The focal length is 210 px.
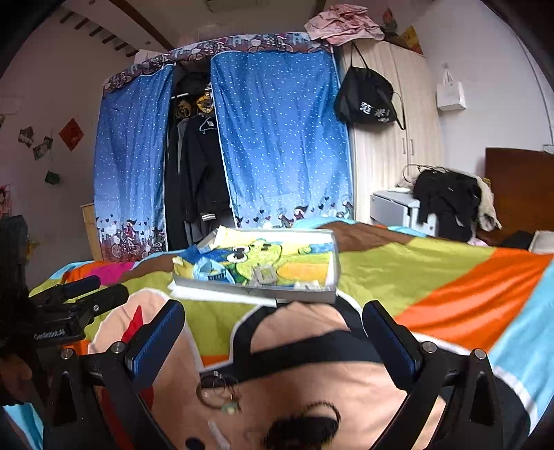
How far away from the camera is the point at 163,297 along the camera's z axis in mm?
393

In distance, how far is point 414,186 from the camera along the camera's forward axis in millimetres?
814

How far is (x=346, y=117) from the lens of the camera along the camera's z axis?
0.905 metres

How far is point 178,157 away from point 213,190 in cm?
28.2

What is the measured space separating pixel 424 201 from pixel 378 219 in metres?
0.324

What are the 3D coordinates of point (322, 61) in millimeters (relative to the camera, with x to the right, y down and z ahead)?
(265, -977, 822)

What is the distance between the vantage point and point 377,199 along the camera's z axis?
3.327 ft

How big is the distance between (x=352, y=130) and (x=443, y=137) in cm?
72.2

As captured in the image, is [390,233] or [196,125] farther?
[196,125]

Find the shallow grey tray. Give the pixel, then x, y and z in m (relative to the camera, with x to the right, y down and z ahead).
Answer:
(263, 293), at (-0.018, 0.095, 0.376)

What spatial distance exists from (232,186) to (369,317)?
3.376 feet

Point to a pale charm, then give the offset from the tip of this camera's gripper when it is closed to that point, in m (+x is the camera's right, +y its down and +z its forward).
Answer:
[230, 409], offset (-0.066, 0.216, 0.111)

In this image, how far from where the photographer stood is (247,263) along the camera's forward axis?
497 millimetres

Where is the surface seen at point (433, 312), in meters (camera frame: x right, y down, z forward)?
(0.281, 0.126, 0.280)

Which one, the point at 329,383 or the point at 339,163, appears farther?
the point at 339,163

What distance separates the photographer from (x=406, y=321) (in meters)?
0.303

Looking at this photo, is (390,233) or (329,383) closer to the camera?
(329,383)

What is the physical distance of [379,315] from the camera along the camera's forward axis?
9.0 centimetres

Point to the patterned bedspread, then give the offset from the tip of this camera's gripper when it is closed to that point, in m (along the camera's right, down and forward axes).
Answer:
(398, 267), offset (0.285, 0.023, 0.296)

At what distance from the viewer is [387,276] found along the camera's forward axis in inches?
15.96
